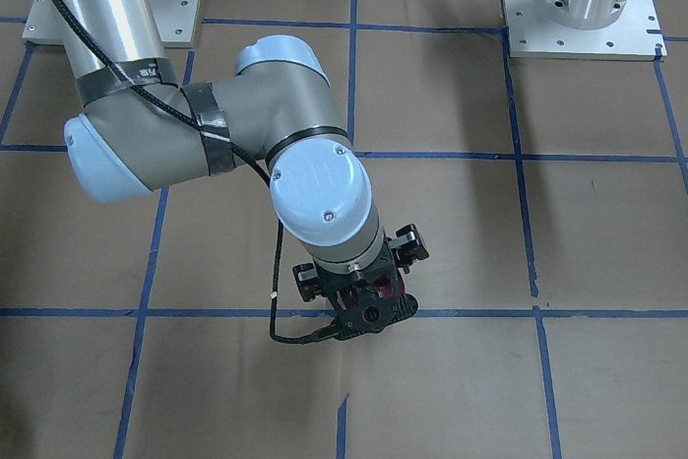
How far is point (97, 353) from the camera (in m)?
0.813
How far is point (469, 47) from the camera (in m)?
1.086
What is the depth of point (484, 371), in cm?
82.7
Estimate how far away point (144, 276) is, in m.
0.865
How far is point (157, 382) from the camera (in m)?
0.800
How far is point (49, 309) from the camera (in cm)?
83.8
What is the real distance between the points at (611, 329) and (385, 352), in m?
0.286
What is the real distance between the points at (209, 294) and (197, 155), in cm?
33.6
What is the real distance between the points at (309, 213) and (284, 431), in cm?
36.0
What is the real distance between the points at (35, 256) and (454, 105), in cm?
60.4
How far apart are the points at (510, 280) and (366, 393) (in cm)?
23.5
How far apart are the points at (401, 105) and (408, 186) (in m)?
0.141
